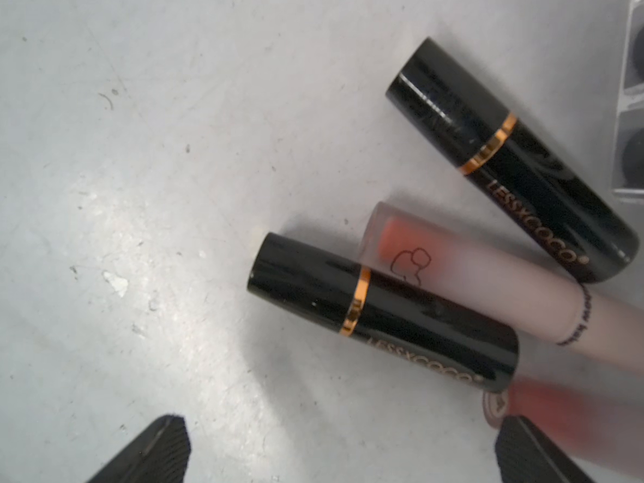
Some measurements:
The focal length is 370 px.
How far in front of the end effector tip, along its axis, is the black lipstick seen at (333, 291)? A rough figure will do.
21 millimeters.
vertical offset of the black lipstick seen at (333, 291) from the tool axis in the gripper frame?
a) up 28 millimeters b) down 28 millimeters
a
